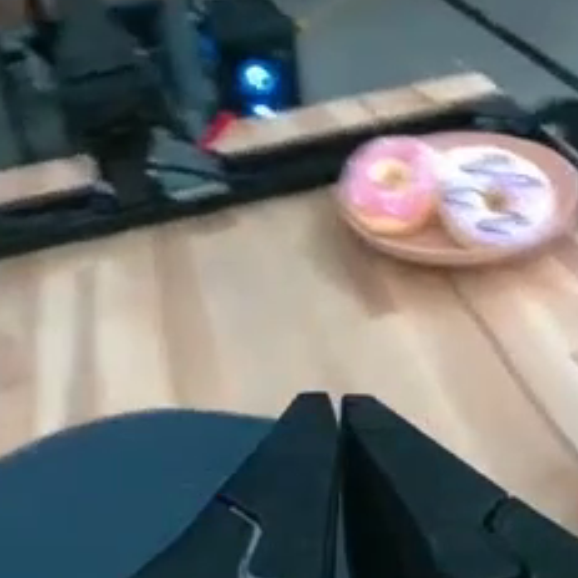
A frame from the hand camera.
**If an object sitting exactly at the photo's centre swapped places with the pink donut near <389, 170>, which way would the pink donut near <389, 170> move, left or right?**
left

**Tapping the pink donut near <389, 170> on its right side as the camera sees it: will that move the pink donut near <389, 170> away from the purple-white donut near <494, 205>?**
yes

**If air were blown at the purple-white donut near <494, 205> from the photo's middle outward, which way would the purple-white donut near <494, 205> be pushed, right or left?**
right

